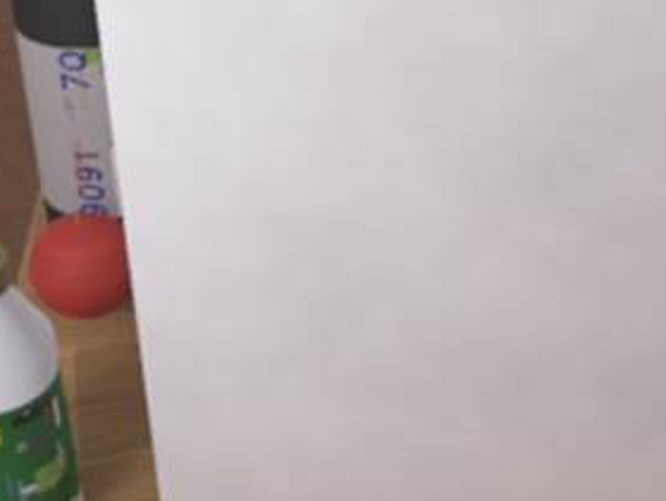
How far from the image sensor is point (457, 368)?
616 millimetres

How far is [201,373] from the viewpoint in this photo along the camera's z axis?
0.630 metres

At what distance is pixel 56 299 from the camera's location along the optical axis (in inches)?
30.91

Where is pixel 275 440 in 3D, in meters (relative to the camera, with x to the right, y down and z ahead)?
(-0.026, 0.089, 0.651)

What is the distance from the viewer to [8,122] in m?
2.636

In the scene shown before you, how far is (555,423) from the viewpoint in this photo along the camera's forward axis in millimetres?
631

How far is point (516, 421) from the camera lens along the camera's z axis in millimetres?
632

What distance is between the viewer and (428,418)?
2.085 feet

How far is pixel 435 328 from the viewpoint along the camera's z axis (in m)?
0.603

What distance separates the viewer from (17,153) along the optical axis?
2.544 metres
